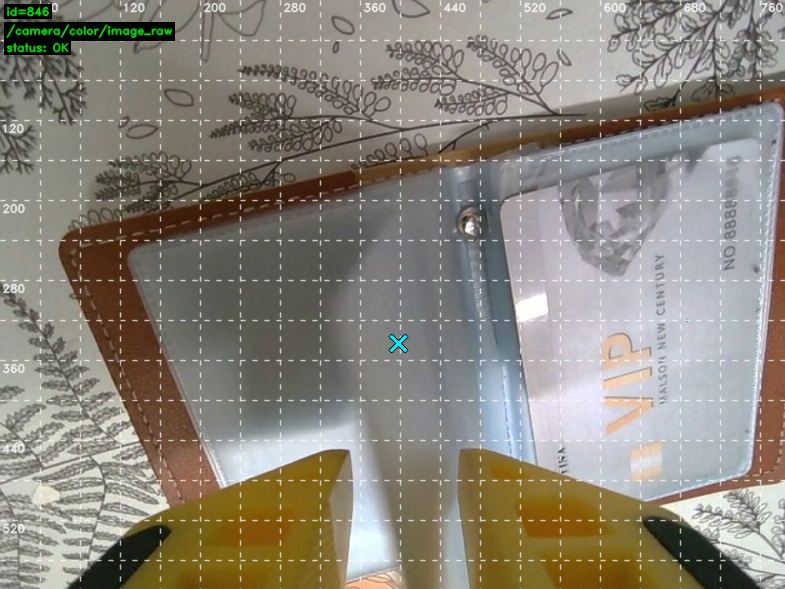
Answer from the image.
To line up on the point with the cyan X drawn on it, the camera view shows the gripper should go up.
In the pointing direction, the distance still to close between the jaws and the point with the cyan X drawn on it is 2.1 cm.
